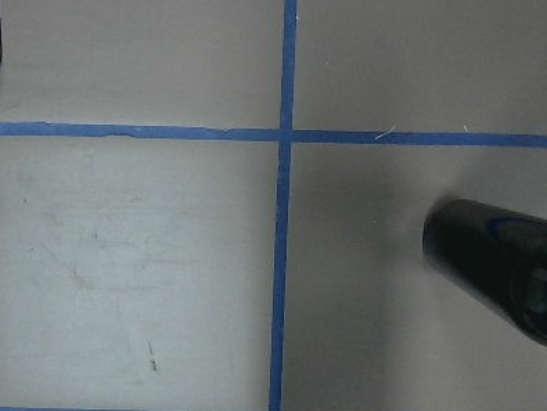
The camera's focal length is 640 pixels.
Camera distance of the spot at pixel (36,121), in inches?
~19.7 inches
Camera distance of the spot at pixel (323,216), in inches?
~20.7 inches
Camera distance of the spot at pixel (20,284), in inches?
~20.3 inches
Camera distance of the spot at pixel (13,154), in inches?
~19.8 inches
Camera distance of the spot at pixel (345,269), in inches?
~21.0 inches
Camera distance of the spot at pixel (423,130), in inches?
~20.6 inches
